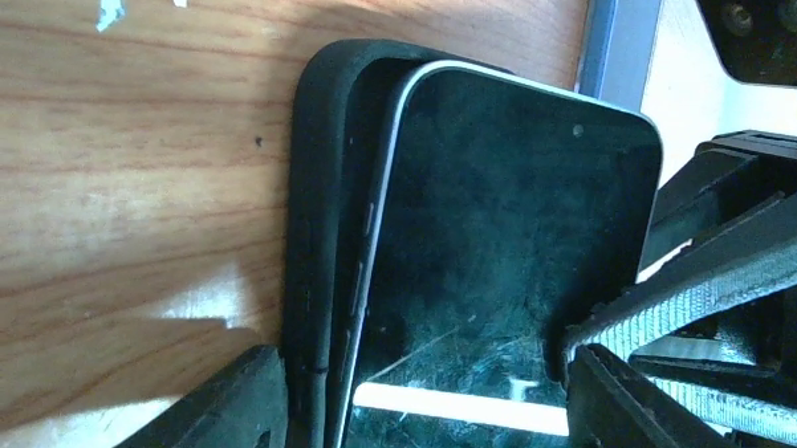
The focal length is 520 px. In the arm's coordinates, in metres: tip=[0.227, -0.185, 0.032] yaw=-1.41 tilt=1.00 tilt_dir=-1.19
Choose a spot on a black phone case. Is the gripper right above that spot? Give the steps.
Black phone case: at (316, 172)
Where the gripper would land: (370, 354)
Offset right in the image ≈ -0.008 m
Offset up in the image ≈ 0.038 m
Image right, in the arm's axes = (cos(yaw), sin(yaw)) = (cos(-1.41), sin(-1.41)) = (0.160, -0.987)
Image up, in the arm's axes = (-sin(yaw), cos(yaw)) = (0.987, 0.160)
Move = offset right * image right + offset up * image up = -0.008 * (0.160, -0.987) + 0.038 * (0.987, 0.160) = (0.036, 0.014) m
Goal = tip + move = (0.227, -0.185) + (0.036, 0.014) = (0.263, -0.171) m
Length of the move = sqrt(0.036^2 + 0.014^2) = 0.039 m
Lined up (within 0.02 m)? 0.039 >= 0.02, so no
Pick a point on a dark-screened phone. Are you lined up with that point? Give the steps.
Dark-screened phone: at (517, 227)
Where the gripper would land: (370, 354)
Offset right in the image ≈ 0.033 m
Offset up in the image ≈ 0.020 m
Image right, in the arm's axes = (cos(yaw), sin(yaw)) = (cos(-1.41), sin(-1.41)) = (0.160, -0.987)
Image up, in the arm's axes = (-sin(yaw), cos(yaw)) = (0.987, 0.160)
Move = offset right * image right + offset up * image up = 0.033 * (0.160, -0.987) + 0.020 * (0.987, 0.160) = (0.025, -0.029) m
Goal = tip + move = (0.227, -0.185) + (0.025, -0.029) = (0.252, -0.214) m
Length of the move = sqrt(0.025^2 + (-0.029)^2) = 0.038 m
Lined up (within 0.02 m)? 0.038 >= 0.02, so no
